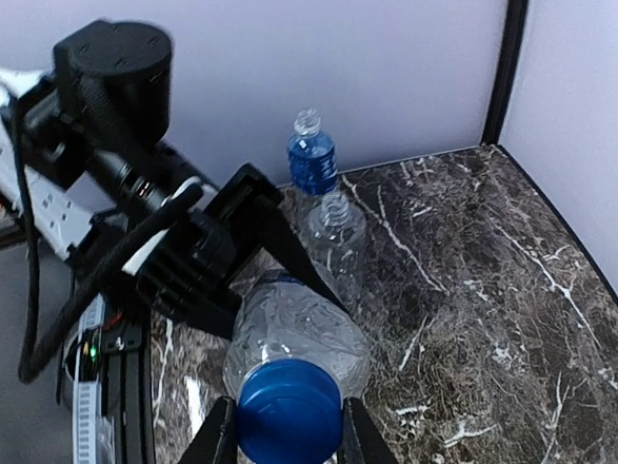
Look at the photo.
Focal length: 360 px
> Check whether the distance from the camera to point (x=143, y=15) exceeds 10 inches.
yes
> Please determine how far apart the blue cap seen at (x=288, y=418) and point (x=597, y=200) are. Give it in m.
0.64
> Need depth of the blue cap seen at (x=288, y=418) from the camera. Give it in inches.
3
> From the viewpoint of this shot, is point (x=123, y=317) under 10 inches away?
no
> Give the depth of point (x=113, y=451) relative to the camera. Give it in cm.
35
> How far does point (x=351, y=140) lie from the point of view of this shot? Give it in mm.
662
